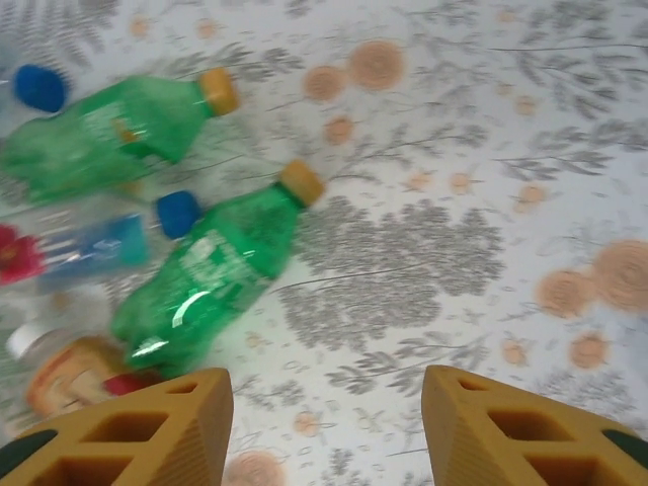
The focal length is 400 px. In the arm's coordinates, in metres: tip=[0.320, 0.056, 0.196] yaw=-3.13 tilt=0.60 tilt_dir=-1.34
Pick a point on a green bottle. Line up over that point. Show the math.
Green bottle: at (213, 268)
Where the gripper would land: (367, 325)
Error right in the picture ≈ -0.084 m
Error up in the picture ≈ 0.037 m
Picture right, in the arm's axes = (cos(yaw), sin(yaw)) = (cos(-3.13), sin(-3.13)) = (-1.000, -0.012)
Picture up, in the arm's axes = (-sin(yaw), cos(yaw)) = (0.012, -1.000)
Move = error right × picture right + error up × picture up = -0.084 × (-1.000, -0.012) + 0.037 × (0.012, -1.000) = (0.084, -0.036) m
Goal = tip + move = (0.320, 0.056) + (0.084, -0.036) = (0.404, 0.020) m
Distance to move = √(0.084² + (-0.036)²) = 0.091 m
Lined up before moving (within 0.02 m)? 0.091 ≥ 0.02, so no
